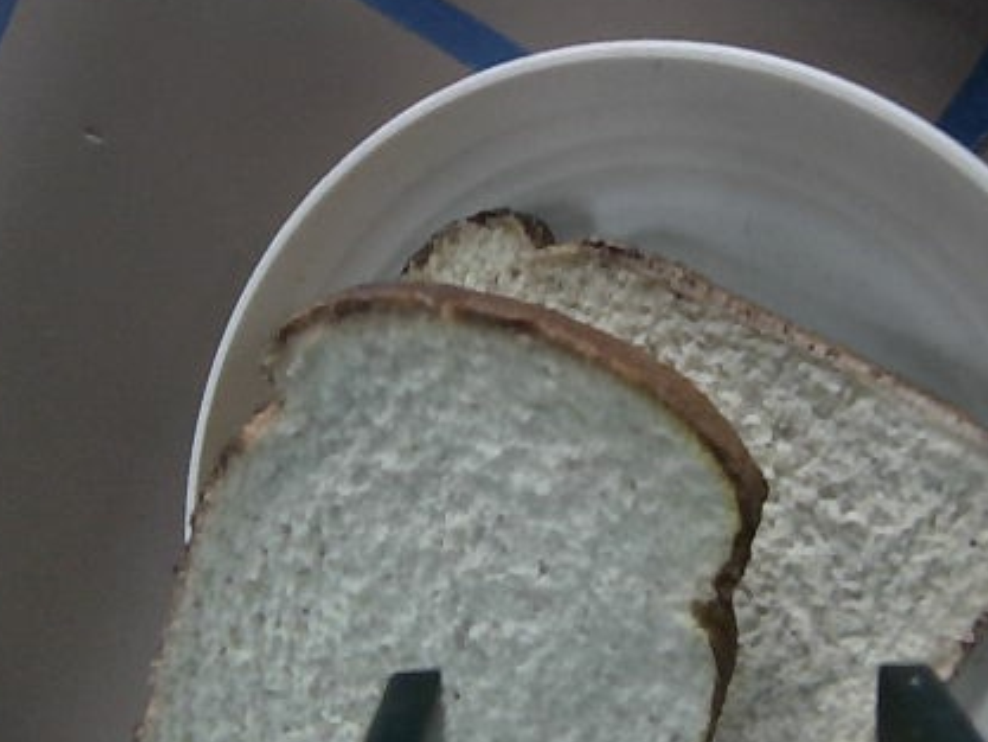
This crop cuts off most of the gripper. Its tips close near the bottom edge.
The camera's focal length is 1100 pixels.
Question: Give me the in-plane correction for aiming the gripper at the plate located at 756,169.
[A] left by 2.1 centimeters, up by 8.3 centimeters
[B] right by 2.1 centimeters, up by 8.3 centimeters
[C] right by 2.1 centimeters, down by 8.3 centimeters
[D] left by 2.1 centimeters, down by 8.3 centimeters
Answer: [B] right by 2.1 centimeters, up by 8.3 centimeters

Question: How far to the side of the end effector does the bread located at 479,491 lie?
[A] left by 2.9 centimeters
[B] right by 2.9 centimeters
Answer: [A] left by 2.9 centimeters

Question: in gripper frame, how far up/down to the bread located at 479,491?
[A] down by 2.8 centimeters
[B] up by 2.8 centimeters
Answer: [B] up by 2.8 centimeters

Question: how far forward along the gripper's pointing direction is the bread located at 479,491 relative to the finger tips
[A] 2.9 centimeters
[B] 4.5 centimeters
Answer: [A] 2.9 centimeters

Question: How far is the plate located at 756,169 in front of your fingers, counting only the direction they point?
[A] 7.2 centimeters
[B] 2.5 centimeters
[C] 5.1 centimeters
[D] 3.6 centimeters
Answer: [C] 5.1 centimeters

